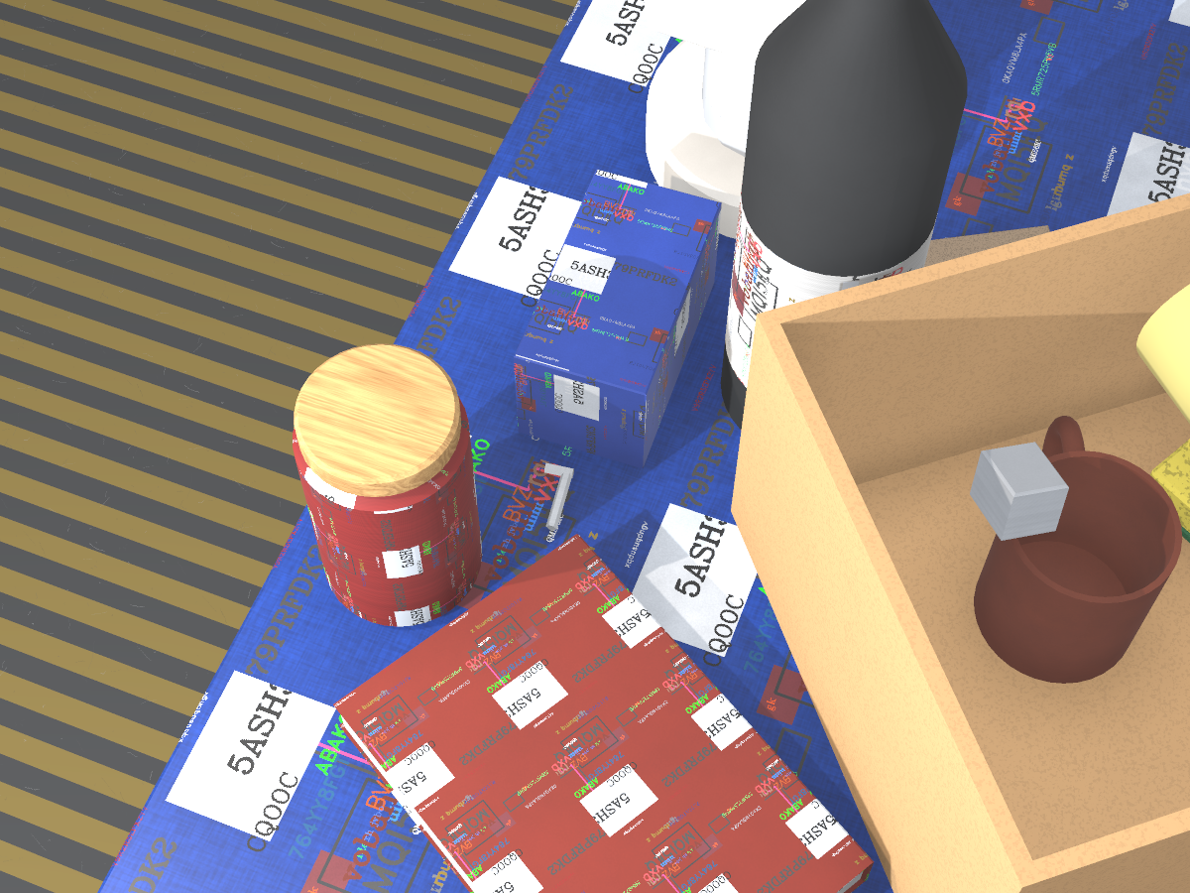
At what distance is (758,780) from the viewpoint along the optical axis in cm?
83.6

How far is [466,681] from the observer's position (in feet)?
2.824

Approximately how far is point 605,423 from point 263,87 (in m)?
1.126

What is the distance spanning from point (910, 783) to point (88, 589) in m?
1.042

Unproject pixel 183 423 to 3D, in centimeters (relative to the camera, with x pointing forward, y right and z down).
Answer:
(172.3, -37.7, -2.1)

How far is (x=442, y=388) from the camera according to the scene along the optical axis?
808 millimetres

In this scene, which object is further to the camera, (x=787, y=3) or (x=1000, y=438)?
(x=1000, y=438)

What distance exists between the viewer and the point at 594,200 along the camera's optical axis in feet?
3.110

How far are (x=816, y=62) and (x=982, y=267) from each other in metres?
0.125

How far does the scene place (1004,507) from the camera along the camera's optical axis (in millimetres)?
806

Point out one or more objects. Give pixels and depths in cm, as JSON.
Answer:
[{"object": "hex key", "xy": [559, 492], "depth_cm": 93.6}, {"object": "box", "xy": [617, 318], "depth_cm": 91.1}]

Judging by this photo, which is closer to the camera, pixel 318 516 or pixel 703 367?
pixel 318 516

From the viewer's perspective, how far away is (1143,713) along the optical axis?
0.877 m

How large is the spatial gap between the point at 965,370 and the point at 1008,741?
173mm

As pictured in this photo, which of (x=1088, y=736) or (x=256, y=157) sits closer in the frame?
(x=1088, y=736)

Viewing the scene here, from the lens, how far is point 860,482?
940mm

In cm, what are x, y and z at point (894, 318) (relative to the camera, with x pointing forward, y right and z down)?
(81.6, 13.0, -5.5)

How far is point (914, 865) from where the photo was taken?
2.594ft
